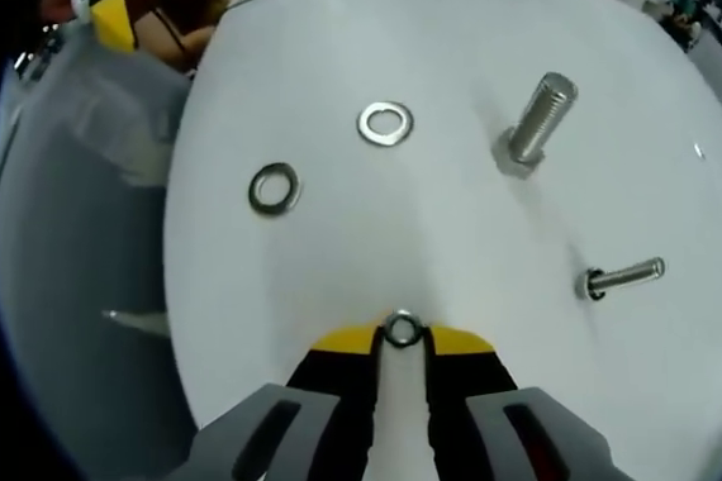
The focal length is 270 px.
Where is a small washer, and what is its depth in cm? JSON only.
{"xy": [374, 137], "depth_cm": 16.3}
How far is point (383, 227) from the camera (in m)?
0.143
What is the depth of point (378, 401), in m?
0.109
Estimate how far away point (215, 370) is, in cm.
11.2
